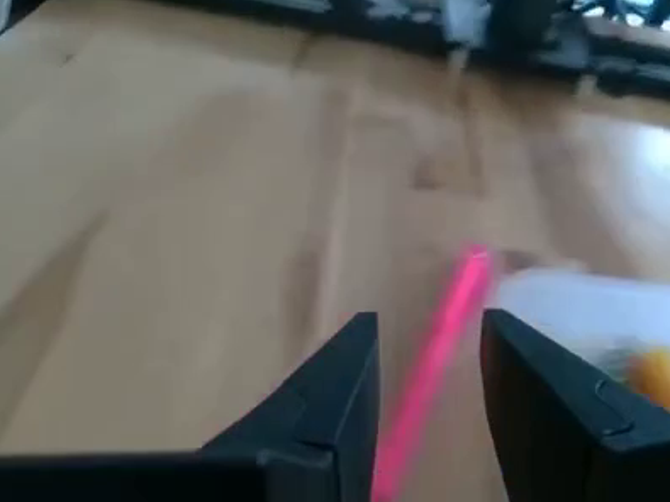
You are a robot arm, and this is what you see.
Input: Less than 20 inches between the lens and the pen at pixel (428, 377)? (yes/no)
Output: Yes.
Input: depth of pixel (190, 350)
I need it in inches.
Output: 8.5
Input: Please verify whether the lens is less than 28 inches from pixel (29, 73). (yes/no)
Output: Yes.
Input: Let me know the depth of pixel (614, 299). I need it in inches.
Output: 10.3
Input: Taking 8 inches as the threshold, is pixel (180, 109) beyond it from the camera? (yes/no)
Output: Yes.
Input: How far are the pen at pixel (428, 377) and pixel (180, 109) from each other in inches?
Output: 8.5
